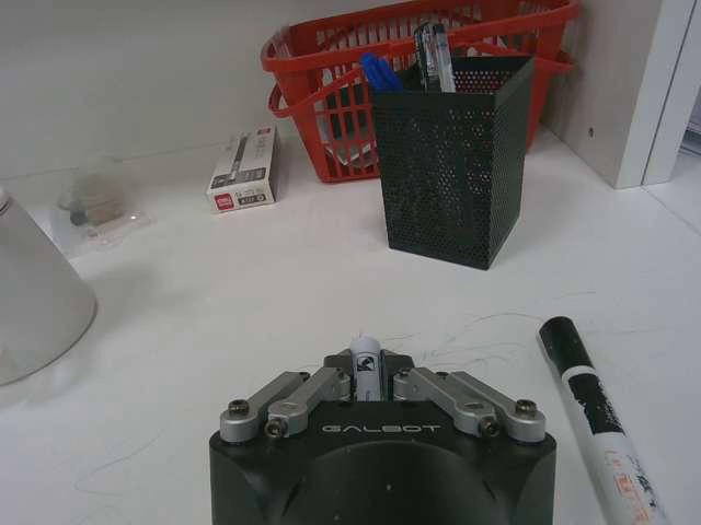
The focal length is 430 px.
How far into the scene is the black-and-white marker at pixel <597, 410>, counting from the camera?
17.0 centimetres
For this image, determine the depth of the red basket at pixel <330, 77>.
33.0 centimetres
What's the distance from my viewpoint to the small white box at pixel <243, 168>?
40.3 centimetres
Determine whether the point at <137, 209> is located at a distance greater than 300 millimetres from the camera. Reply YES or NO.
YES
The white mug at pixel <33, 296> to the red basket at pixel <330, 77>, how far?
25.1 centimetres
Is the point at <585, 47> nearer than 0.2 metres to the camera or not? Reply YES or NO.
NO
